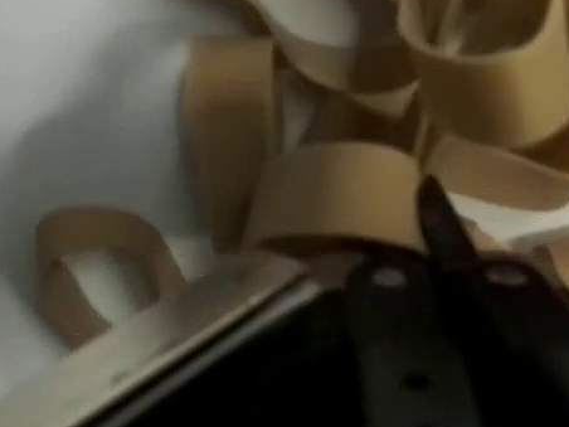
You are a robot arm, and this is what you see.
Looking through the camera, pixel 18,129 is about 17.3 centimetres away.
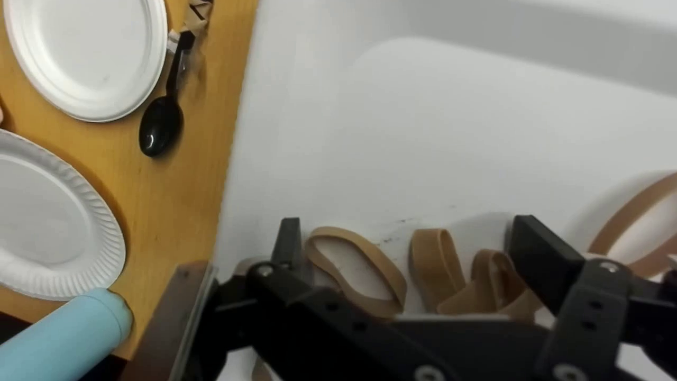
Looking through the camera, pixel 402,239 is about 17.6 centimetres away.
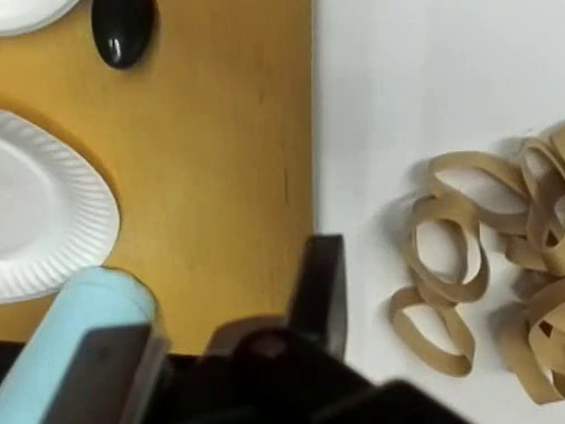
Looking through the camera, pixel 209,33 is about 49.2 centimetres away.
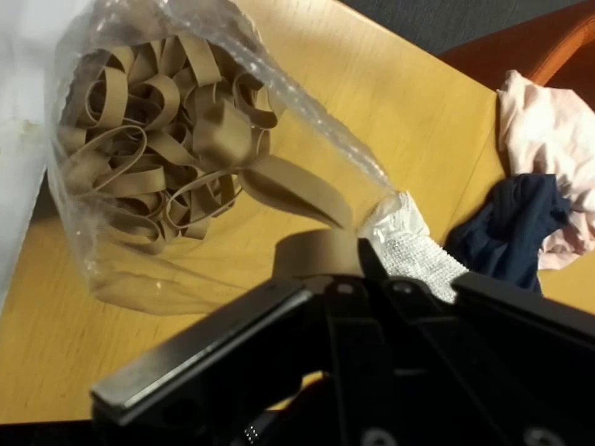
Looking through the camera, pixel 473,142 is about 58.9 centimetres away.
